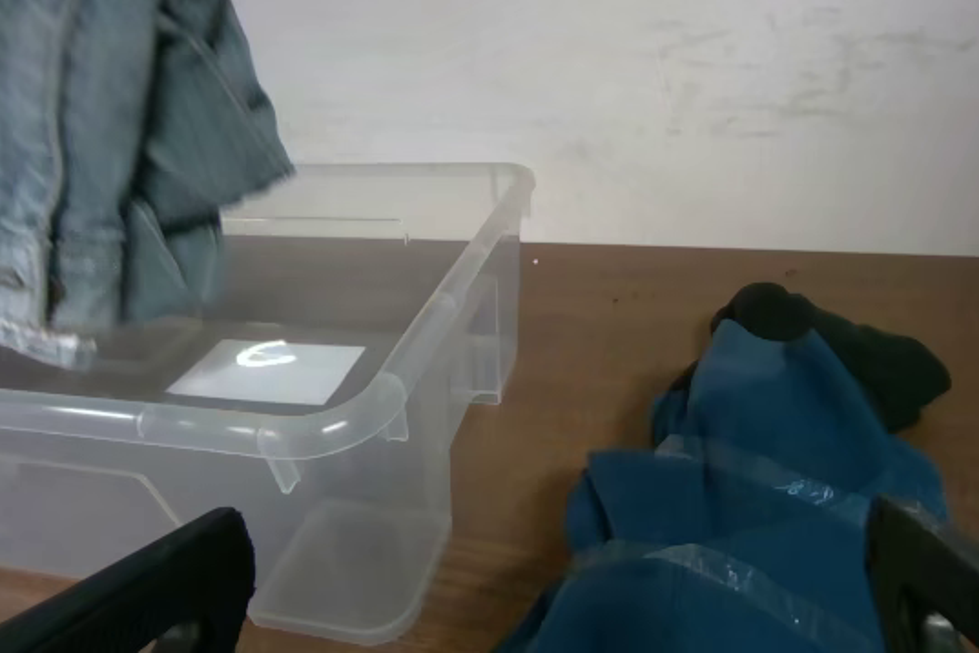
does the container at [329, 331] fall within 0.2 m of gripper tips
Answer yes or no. No.
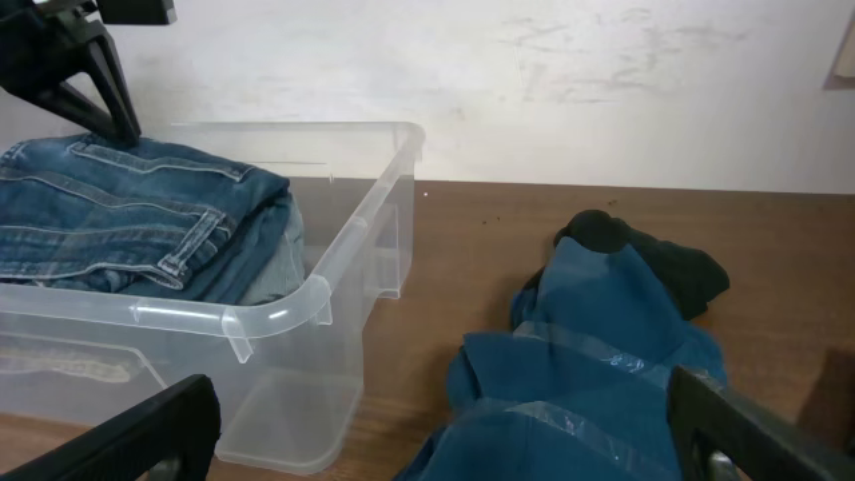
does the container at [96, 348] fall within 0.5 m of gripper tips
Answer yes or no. Yes.
